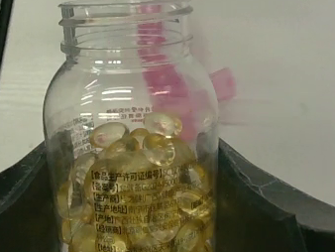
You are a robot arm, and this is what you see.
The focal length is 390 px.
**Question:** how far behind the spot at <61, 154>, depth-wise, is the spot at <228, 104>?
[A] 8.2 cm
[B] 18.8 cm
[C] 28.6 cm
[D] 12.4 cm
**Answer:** [C]

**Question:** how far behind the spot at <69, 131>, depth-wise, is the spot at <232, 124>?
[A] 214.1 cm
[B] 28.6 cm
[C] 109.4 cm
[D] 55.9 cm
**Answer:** [B]

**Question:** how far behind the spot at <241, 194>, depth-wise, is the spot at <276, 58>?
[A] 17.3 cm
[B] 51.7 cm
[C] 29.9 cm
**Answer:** [C]

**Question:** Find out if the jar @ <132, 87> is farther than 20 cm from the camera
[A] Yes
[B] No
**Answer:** [B]

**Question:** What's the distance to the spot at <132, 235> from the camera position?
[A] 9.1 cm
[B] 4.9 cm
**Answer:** [A]

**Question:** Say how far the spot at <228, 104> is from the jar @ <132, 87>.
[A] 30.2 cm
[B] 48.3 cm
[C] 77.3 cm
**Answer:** [A]

